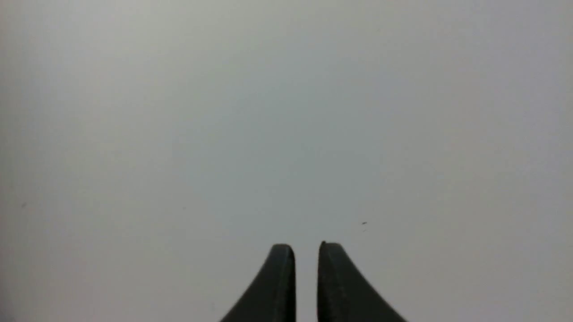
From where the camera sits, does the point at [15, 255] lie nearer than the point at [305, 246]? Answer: No.
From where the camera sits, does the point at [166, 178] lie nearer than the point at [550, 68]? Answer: No.
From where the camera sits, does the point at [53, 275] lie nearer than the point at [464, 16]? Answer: No.
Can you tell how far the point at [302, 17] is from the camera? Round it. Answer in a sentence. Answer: The depth is 44 centimetres.
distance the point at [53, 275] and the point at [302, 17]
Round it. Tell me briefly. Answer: approx 64 centimetres
